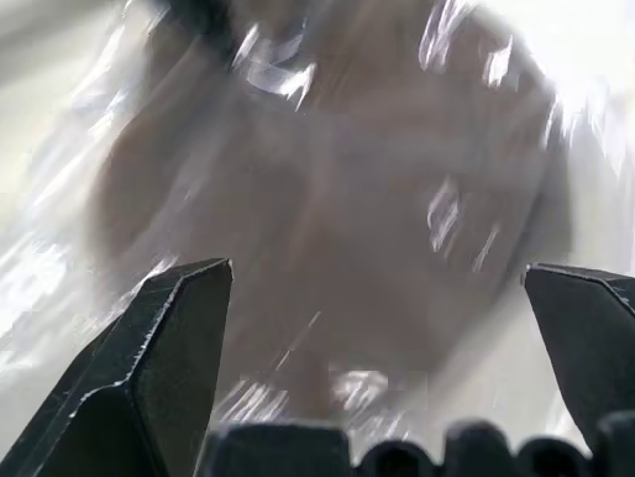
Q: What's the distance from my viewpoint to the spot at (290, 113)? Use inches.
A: The spot at (290, 113) sits about 8.3 inches away.
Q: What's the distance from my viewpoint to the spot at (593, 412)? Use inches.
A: The spot at (593, 412) sits about 3.0 inches away.
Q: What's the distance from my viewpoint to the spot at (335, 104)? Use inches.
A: The spot at (335, 104) sits about 8.3 inches away.
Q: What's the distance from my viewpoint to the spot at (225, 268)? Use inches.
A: The spot at (225, 268) sits about 3.9 inches away.
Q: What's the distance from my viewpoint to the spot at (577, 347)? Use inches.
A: The spot at (577, 347) sits about 3.2 inches away.
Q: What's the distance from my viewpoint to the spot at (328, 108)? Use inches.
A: The spot at (328, 108) sits about 8.3 inches away.
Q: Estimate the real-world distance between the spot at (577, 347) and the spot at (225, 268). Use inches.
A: Straight line: 2.6 inches.
